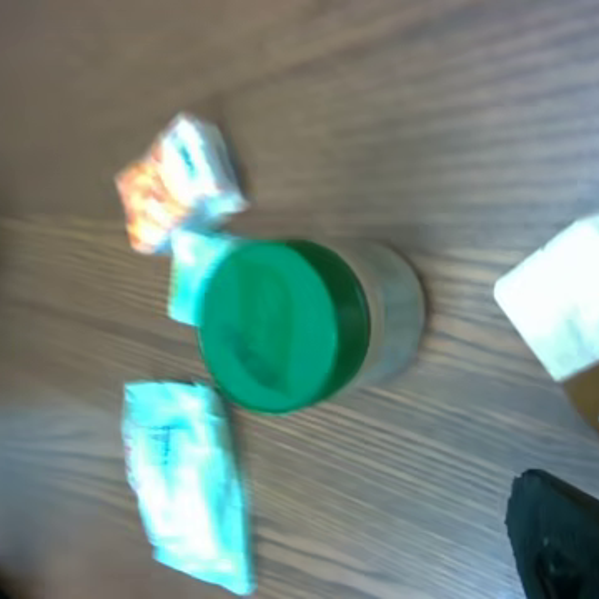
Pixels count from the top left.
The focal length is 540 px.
how far in front of the tool tip is the green-lidded jar at 297,343, along the approach
A rough figure will do.
Answer:
0.10 metres
In image terms, is the green-lidded jar at 297,343 left of the end effector?
Answer:
no
